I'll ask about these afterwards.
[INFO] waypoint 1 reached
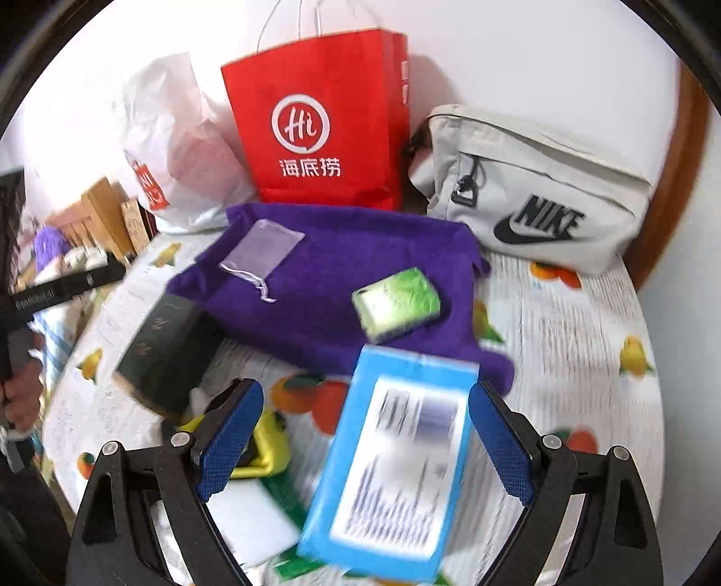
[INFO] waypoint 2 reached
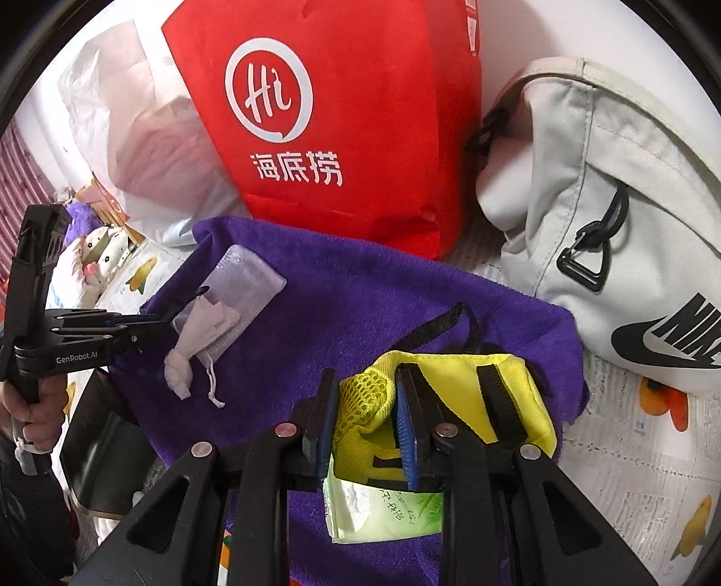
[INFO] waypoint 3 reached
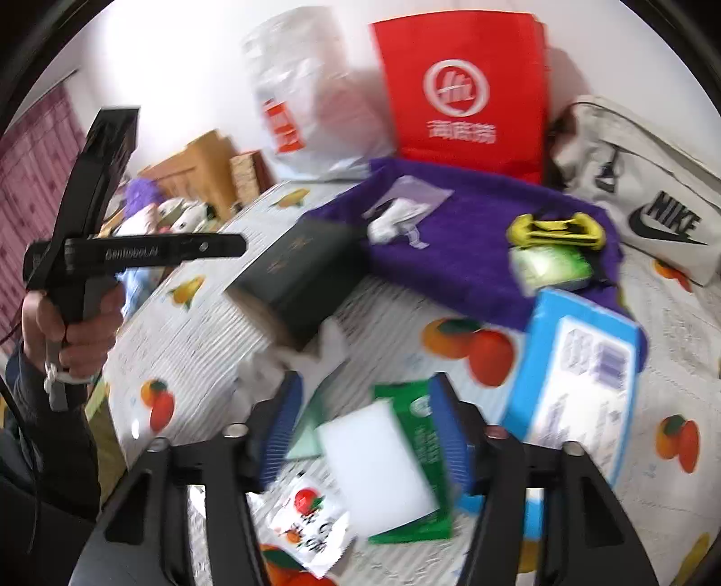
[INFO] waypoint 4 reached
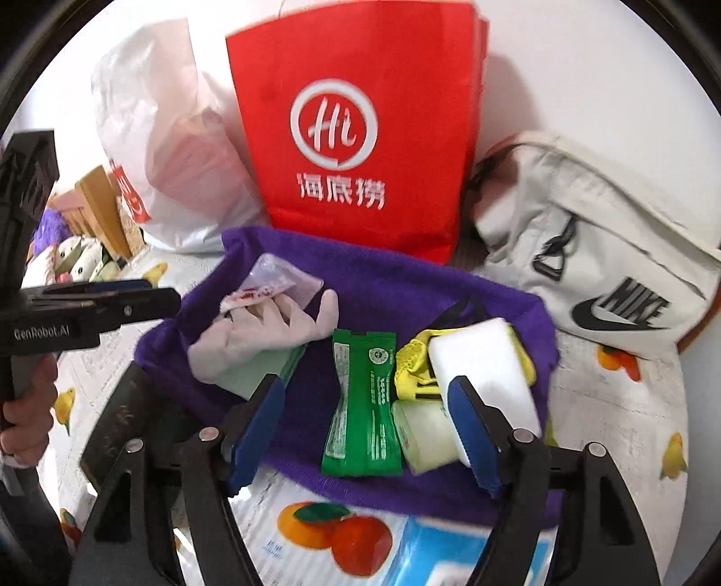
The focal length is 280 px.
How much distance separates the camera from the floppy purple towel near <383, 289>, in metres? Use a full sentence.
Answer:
Along the camera's viewing axis, the floppy purple towel near <383, 289> is 0.280 metres out.
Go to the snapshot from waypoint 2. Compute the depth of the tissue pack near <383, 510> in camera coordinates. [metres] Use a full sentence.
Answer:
The camera is separated from the tissue pack near <383, 510> by 0.108 metres.
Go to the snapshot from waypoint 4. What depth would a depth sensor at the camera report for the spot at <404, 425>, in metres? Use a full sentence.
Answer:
The z-distance from the camera to the spot at <404, 425> is 0.176 metres.
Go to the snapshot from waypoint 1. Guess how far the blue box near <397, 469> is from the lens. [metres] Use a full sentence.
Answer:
The photo places the blue box near <397, 469> at a depth of 0.149 metres.
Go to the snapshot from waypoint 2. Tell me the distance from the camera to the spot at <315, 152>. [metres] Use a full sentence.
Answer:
Seen from the camera, the spot at <315, 152> lies at a depth of 0.164 metres.
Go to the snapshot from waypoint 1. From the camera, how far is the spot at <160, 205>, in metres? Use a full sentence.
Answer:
Along the camera's viewing axis, the spot at <160, 205> is 0.348 metres out.
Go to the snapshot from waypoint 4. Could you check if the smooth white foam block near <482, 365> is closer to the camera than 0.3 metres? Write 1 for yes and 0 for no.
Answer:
1
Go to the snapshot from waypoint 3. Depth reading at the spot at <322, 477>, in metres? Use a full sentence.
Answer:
The distance between the lens and the spot at <322, 477> is 0.175 metres.
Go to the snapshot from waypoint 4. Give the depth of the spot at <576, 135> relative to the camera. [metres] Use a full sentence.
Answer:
Relative to the camera, the spot at <576, 135> sits at a depth of 0.206 metres.
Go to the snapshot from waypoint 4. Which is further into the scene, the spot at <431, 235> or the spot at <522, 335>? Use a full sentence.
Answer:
Measured from the camera, the farther of the spot at <431, 235> and the spot at <522, 335> is the spot at <431, 235>.
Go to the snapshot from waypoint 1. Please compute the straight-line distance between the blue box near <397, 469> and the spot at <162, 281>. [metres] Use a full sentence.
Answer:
The spot at <162, 281> lies at a distance from the blue box near <397, 469> of about 0.436 metres.
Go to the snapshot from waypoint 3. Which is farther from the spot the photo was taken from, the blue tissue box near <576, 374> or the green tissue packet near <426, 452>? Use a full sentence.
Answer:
Between the blue tissue box near <576, 374> and the green tissue packet near <426, 452>, the one lying at greater depth is the green tissue packet.
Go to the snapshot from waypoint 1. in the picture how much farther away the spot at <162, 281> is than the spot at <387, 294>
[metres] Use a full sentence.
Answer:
Relative to the camera, the spot at <162, 281> is deeper than the spot at <387, 294> by 0.098 metres.
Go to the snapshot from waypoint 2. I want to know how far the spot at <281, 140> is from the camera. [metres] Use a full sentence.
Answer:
The distance between the lens and the spot at <281, 140> is 0.168 metres.
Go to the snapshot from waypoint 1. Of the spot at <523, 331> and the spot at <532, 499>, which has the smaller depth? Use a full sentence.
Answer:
Between the spot at <523, 331> and the spot at <532, 499>, the one that comes first in depth is the spot at <532, 499>.
